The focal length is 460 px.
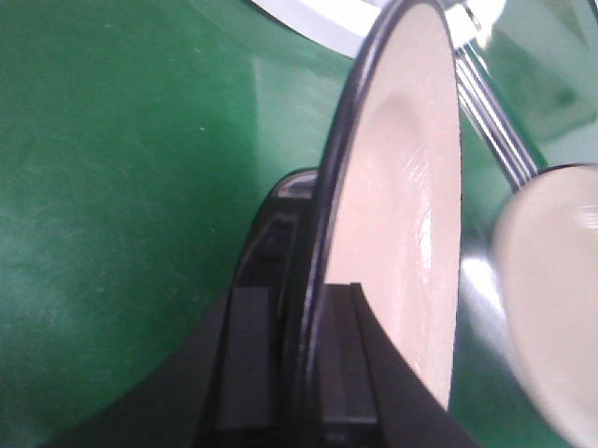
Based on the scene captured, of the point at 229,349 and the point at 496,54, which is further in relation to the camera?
the point at 496,54

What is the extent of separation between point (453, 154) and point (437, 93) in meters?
0.047

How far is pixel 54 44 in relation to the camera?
31.8 cm

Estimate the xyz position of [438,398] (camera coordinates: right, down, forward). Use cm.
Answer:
(7.6, 9.8, 23.3)

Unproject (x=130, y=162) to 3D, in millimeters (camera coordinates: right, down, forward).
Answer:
(-107, -28, 313)

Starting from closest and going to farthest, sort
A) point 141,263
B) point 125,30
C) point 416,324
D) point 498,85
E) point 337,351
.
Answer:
point 337,351, point 416,324, point 141,263, point 125,30, point 498,85

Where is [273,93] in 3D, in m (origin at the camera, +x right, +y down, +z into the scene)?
(-0.013, -0.095, 0.396)

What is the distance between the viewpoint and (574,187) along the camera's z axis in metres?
0.359

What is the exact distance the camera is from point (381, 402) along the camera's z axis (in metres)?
0.073

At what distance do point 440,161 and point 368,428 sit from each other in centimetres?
17.0

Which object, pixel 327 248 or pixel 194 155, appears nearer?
pixel 327 248

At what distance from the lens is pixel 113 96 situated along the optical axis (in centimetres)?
32.5

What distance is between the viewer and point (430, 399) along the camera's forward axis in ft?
0.244

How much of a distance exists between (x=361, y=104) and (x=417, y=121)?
9.3 centimetres

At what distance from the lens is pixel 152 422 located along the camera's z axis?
0.064m

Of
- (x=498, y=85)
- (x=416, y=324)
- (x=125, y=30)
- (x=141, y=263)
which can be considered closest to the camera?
(x=416, y=324)

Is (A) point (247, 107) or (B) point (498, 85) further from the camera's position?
(B) point (498, 85)

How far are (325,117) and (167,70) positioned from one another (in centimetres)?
14.5

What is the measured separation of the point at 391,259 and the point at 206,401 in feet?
0.505

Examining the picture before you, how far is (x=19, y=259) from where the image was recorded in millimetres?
262

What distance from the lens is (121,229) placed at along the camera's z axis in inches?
11.43

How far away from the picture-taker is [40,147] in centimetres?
28.7

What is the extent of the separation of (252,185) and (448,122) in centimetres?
17.2
